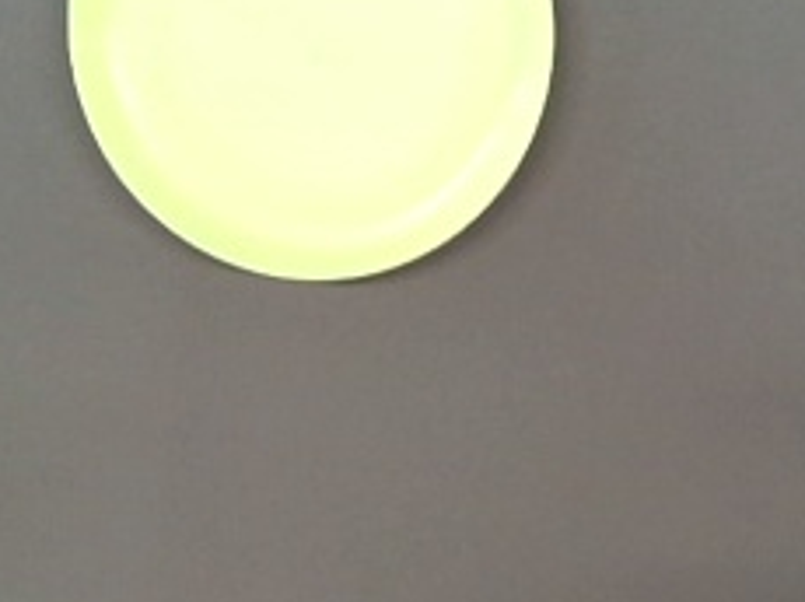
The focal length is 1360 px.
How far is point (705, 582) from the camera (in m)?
0.596
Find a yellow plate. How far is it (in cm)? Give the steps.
Position in the image: (316, 29)
Endpoints: (68, 28), (554, 28)
Size in pixels = 554 - 68 = 486 px
True size ≈ 18.6 cm
Depth = focal length · true size / size in pixels = 1360 · 18.6 / 486 = 52.0 cm
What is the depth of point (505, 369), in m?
0.568
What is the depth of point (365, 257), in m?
0.544
